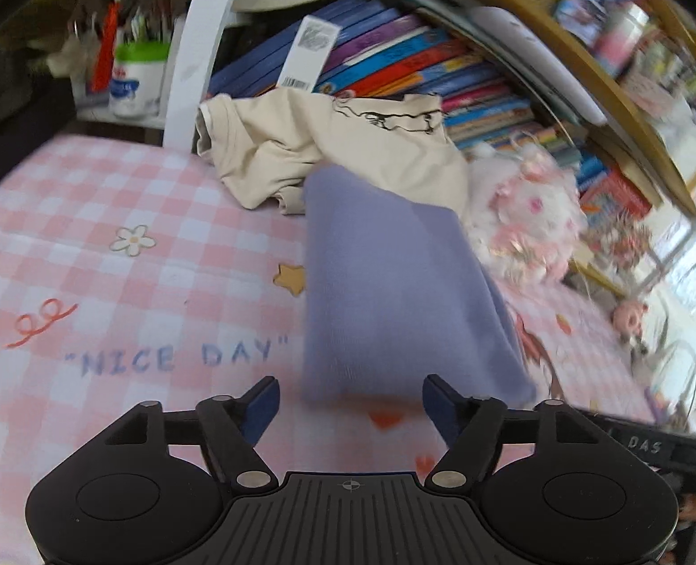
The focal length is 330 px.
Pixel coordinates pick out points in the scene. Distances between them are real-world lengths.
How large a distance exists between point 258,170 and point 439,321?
0.217 meters

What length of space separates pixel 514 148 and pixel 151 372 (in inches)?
18.64

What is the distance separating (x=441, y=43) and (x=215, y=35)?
0.897 ft

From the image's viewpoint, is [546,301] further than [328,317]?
Yes

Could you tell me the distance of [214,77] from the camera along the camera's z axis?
0.352 metres

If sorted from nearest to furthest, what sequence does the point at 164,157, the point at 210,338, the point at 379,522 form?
the point at 379,522 → the point at 210,338 → the point at 164,157

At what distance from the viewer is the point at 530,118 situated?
418 millimetres

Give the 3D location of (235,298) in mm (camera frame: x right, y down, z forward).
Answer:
(-83, 11, 237)

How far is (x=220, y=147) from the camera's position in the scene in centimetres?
29.9

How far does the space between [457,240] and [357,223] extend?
110mm

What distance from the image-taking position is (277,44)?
32.4 centimetres

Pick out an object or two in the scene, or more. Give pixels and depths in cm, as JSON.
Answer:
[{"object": "pink checked bedsheet", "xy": [129, 279], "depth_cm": 20.8}, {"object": "crumpled cream T-shirt", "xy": [343, 146], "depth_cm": 33.1}, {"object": "folded lavender garment", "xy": [396, 297], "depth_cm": 23.8}]

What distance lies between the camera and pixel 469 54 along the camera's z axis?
345 mm

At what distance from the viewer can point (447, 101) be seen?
1.277ft

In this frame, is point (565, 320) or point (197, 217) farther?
point (565, 320)

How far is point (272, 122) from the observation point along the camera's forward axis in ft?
0.995

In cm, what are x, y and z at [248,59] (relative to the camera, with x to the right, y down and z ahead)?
(-12.5, -28.4, 33.9)

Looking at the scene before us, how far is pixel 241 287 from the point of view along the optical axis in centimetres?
24.6
